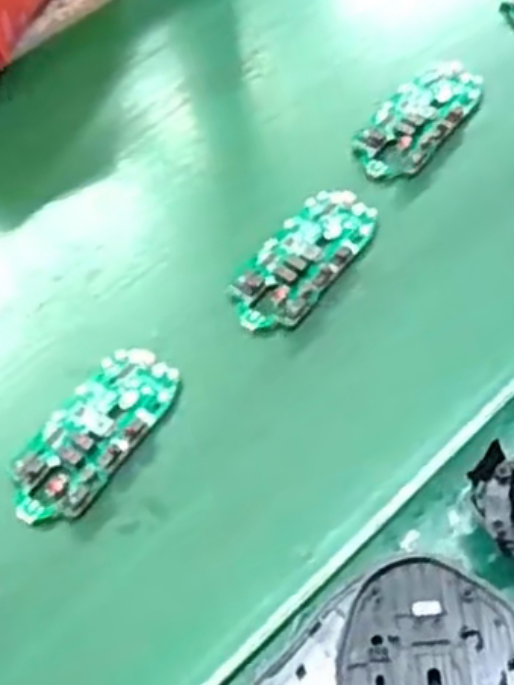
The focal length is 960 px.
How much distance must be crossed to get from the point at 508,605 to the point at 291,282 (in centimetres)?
20.1

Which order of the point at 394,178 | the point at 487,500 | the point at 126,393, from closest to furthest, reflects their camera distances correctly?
the point at 487,500
the point at 126,393
the point at 394,178

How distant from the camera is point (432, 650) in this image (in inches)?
14.75

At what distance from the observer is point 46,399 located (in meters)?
0.486

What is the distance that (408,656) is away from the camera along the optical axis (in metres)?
0.373

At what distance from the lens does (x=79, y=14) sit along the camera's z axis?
66.8 centimetres

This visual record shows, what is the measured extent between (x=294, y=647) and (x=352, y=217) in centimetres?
24.2

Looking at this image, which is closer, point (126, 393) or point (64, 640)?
point (64, 640)

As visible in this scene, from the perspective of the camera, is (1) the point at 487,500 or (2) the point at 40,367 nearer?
(1) the point at 487,500

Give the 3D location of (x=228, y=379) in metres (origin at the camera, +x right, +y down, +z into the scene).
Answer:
(-0.014, 0.019, 0.481)

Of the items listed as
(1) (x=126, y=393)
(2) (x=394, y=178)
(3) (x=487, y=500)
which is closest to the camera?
(3) (x=487, y=500)

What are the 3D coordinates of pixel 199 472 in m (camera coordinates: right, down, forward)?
(-0.027, 0.061, 0.455)

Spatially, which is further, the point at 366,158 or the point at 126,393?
the point at 366,158

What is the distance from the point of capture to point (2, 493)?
458 mm

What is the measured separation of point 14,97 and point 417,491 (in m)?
0.377

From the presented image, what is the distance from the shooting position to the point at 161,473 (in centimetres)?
45.8

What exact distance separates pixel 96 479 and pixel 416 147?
258 mm

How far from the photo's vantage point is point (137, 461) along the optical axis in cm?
46.5

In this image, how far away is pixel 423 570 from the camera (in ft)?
1.315

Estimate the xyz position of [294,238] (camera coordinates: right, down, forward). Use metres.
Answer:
(0.021, -0.056, 0.524)

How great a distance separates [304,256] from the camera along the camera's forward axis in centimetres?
51.4

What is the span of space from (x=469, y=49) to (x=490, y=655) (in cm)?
39.6

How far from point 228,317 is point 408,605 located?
0.184 m
